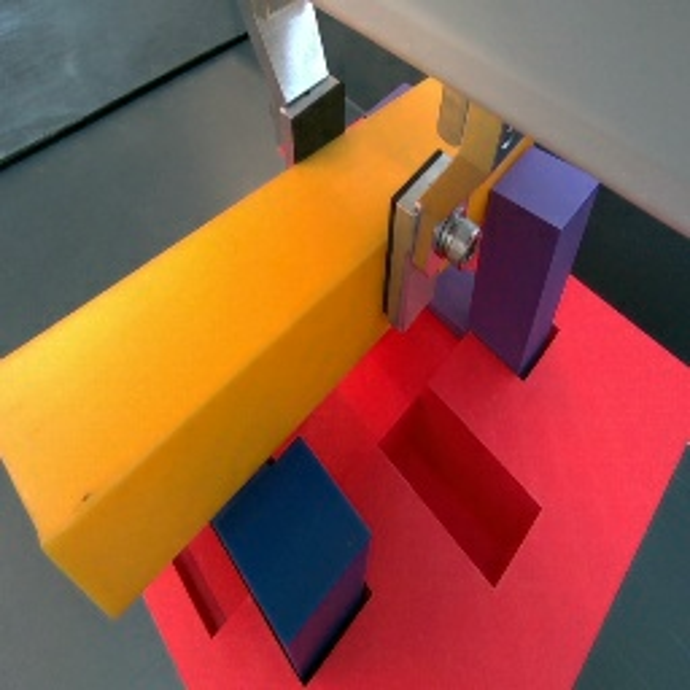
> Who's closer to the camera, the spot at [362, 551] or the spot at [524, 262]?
The spot at [362, 551] is closer.
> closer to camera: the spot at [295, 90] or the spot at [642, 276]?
The nearer one is the spot at [295, 90].
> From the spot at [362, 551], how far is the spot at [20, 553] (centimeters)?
They're about 20.0cm apart.
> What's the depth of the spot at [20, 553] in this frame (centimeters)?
Depth: 21.2cm.
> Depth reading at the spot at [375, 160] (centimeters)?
I'd estimate 13.5cm.
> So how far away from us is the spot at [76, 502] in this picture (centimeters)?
About 7.4cm from the camera.
